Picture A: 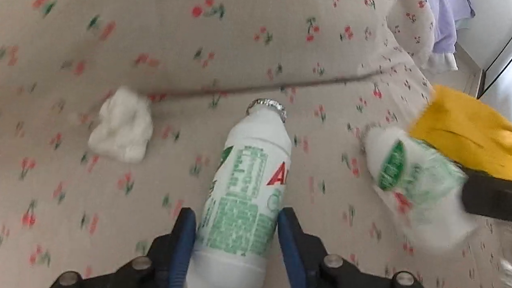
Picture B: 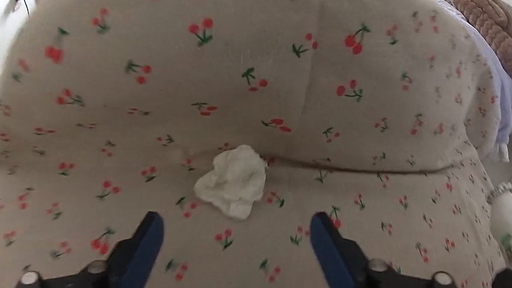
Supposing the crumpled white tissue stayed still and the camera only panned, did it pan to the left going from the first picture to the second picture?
yes

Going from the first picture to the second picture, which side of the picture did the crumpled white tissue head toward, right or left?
right

